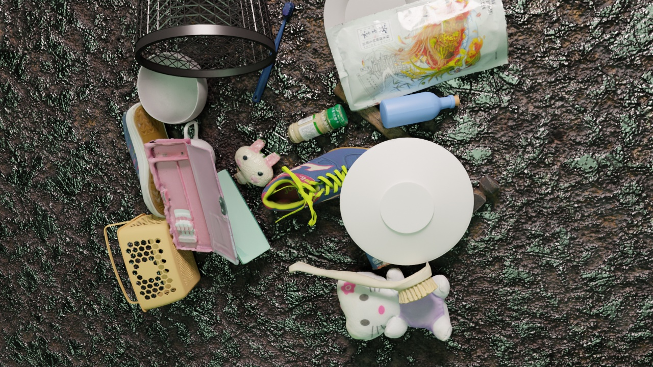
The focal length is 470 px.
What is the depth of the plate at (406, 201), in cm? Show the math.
Edge pixels: (339, 201), (474, 201)
True span across the line of sight: about 23.0 cm
Span in the image = 474 - 339 = 135 px
Depth = focal length * true span / span in the image = 470 * 23.0 / 135 = 80.1 cm
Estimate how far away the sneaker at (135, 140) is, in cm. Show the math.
Edge pixels: (130, 107), (164, 217)
True span across the line of sight: about 23.5 cm
Span in the image = sqrt((164 - 130)^2 + (217 - 107)^2) = 115 px
Depth = focal length * true span / span in the image = 470 * 23.5 / 115 = 96.0 cm
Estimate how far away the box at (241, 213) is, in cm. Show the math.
Edge pixels: (217, 173), (258, 256)
True span across the line of sight: about 19.0 cm
Span in the image = sqrt((258 - 217)^2 + (256 - 173)^2) = 93 px
Depth = focal length * true span / span in the image = 470 * 19.0 / 93 = 96.0 cm
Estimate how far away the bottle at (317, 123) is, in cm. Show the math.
Edge pixels: (288, 136), (345, 113)
True span across the line of sight: about 11.2 cm
Span in the image = sqrt((345 - 288)^2 + (136 - 113)^2) = 61 px
Depth = focal length * true span / span in the image = 470 * 11.2 / 61 = 86.3 cm
